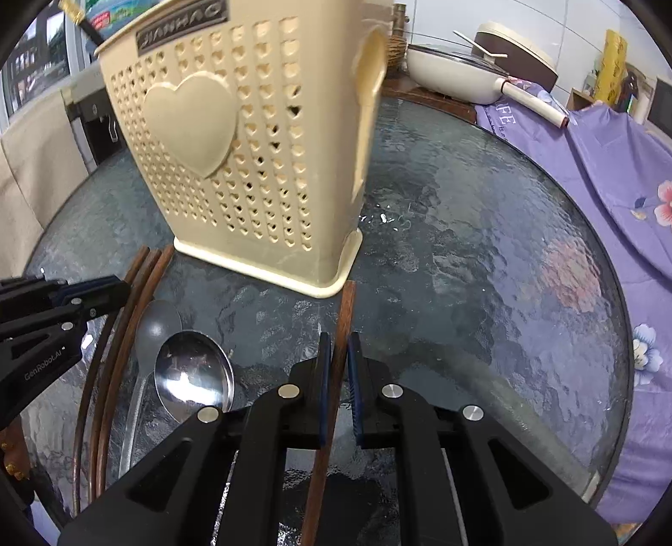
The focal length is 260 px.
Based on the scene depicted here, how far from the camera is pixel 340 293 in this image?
154 millimetres

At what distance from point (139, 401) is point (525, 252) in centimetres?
29.7

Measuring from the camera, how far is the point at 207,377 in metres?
0.100

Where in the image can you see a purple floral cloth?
(614, 167)

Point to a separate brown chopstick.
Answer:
(344, 312)

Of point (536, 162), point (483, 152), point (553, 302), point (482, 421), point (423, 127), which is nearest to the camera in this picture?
point (482, 421)

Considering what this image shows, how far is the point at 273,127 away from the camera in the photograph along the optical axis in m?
0.079

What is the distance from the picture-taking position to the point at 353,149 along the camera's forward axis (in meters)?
0.090

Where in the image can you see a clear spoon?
(158, 325)

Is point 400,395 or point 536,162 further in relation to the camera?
point 536,162

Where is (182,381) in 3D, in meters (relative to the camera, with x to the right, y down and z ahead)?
(-0.069, 0.049, 0.097)

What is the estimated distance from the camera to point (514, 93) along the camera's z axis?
39.3 centimetres

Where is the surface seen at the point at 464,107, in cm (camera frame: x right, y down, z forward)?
(30.7, -39.6, 48.1)

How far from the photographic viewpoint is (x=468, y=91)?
0.458 meters

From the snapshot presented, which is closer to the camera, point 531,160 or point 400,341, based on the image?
point 400,341

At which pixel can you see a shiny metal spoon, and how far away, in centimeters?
(194,372), 10.0 centimeters

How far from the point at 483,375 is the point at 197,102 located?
0.612 ft

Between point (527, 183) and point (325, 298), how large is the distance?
31.3 centimetres

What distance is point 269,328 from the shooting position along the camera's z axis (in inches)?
5.45

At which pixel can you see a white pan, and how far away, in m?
[457, 77], 0.434 m

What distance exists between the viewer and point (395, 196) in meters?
0.217

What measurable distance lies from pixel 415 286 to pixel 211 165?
13.2 cm

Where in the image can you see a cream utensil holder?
(251,159)
